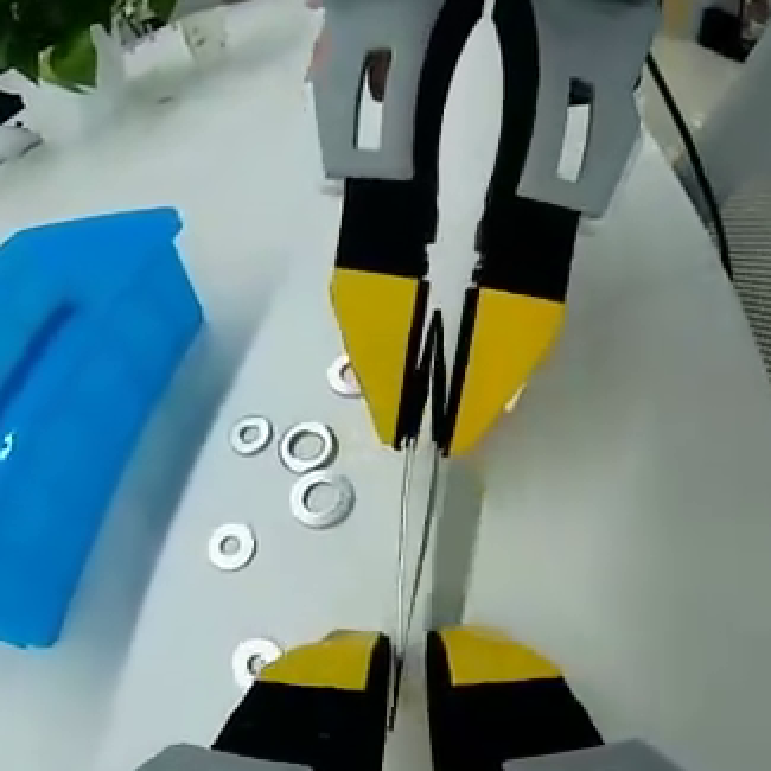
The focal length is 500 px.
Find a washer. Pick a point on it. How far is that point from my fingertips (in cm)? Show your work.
Where the fingertips would meet: pixel (417, 640), depth ≈ 11.6 cm
Washer: pixel (316, 480), depth ≈ 15.3 cm
Ahead = object depth - fingertip depth = 15.3 - 11.6 = 3.7 cm
Right of the fingertips ≈ -3.0 cm
Down from the fingertips ≈ -3.5 cm
Total distance = √(ahead² + right² + down²) = √(3.7² + (-3.0)² + (-3.5)²) = 5.9 cm
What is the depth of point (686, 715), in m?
0.100
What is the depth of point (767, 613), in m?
0.112
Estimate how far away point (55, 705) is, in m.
0.110
